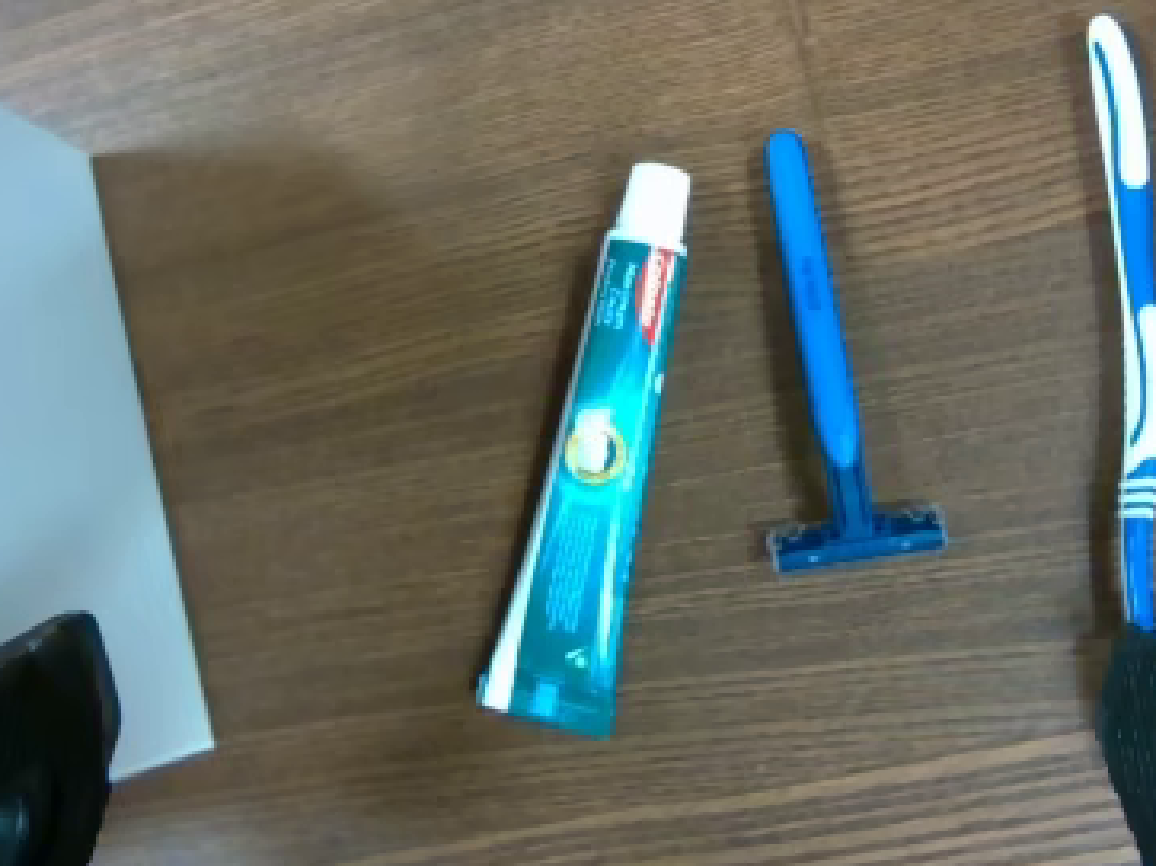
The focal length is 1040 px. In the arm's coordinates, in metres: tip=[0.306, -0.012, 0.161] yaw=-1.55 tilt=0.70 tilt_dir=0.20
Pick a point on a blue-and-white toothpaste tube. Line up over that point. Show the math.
Blue-and-white toothpaste tube: pixel (554, 666)
Spot straight below the gripper: (736, 605)
Offset right in the image ≈ -0.044 m
Offset up in the image ≈ -0.015 m
Image right, in the arm's axes = (cos(yaw), sin(yaw)) = (cos(-1.55), sin(-1.55)) = (0.021, -1.000)
Image up, in the arm's axes = (-sin(yaw), cos(yaw)) = (1.000, 0.021)
Move = offset right * image right + offset up * image up = -0.044 * (0.021, -1.000) + (-0.015) * (1.000, 0.021) = (-0.016, 0.044) m
Target = tip + move = (0.306, -0.012) + (-0.016, 0.044) = (0.290, 0.032) m
Distance to move = sqrt((-0.016)^2 + 0.044^2) = 0.047 m
Lined up before the move (within 0.02 m)? 0.047 >= 0.02, so no
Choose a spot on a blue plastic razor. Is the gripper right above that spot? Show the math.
Blue plastic razor: pixel (867, 535)
Spot straight below the gripper: (736, 605)
Offset right in the image ≈ 0.032 m
Offset up in the image ≈ 0.016 m
Image right, in the arm's axes = (cos(yaw), sin(yaw)) = (cos(-1.55), sin(-1.55)) = (0.021, -1.000)
Image up, in the arm's axes = (-sin(yaw), cos(yaw)) = (1.000, 0.021)
Move = offset right * image right + offset up * image up = 0.032 * (0.021, -1.000) + 0.016 * (1.000, 0.021) = (0.017, -0.032) m
Target = tip + move = (0.306, -0.012) + (0.017, -0.032) = (0.323, -0.044) m
Distance to move = sqrt(0.017^2 + (-0.032)^2) = 0.036 m
Lined up (within 0.02 m)? 0.036 >= 0.02, so no
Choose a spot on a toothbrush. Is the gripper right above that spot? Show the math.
Toothbrush: pixel (1112, 75)
Spot straight below the gripper: (736, 605)
Offset right in the image ≈ 0.100 m
Offset up in the image ≈ 0.133 m
Image right, in the arm's axes = (cos(yaw), sin(yaw)) = (cos(-1.55), sin(-1.55)) = (0.021, -1.000)
Image up, in the arm's axes = (-sin(yaw), cos(yaw)) = (1.000, 0.021)
Move = offset right * image right + offset up * image up = 0.100 * (0.021, -1.000) + 0.133 * (1.000, 0.021) = (0.135, -0.097) m
Target = tip + move = (0.306, -0.012) + (0.135, -0.097) = (0.441, -0.109) m
Distance to move = sqrt(0.135^2 + (-0.097)^2) = 0.166 m
Lined up (within 0.02 m)? 0.166 >= 0.02, so no
